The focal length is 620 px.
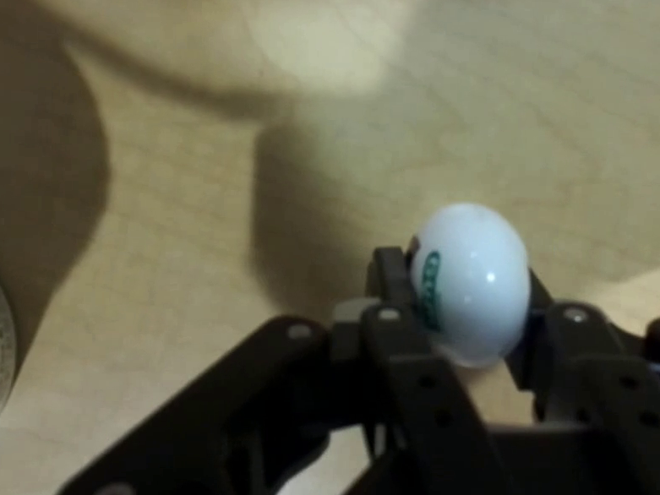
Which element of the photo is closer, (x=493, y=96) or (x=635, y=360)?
(x=635, y=360)

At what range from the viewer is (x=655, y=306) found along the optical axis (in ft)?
0.582

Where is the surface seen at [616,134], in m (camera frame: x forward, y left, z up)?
(0.173, -0.081, 0.032)

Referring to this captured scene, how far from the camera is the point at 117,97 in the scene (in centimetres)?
17.0

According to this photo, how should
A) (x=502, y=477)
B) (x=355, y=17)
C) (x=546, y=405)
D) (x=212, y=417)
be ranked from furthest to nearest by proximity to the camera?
(x=355, y=17) → (x=546, y=405) → (x=212, y=417) → (x=502, y=477)

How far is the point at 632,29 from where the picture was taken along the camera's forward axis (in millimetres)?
171

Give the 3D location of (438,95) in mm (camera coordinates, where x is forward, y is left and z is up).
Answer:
(172, -30, 43)

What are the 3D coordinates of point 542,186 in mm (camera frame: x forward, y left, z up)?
(174, -60, 17)

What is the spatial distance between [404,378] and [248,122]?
0.097 m

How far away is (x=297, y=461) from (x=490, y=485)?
0.054m

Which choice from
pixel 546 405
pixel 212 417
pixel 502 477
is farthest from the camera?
pixel 546 405

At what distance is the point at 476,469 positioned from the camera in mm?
77

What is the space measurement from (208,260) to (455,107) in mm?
81

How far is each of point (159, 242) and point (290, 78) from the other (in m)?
0.058

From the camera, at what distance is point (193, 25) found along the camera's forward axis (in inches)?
6.64

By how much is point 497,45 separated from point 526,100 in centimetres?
1.7

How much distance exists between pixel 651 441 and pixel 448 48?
0.120m

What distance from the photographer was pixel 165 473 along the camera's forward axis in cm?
8.5

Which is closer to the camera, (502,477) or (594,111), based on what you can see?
(502,477)

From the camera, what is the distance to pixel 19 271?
0.172 meters

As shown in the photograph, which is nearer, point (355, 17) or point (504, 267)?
point (504, 267)

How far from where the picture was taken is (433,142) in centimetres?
17.2

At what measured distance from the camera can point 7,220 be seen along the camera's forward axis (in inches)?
6.75
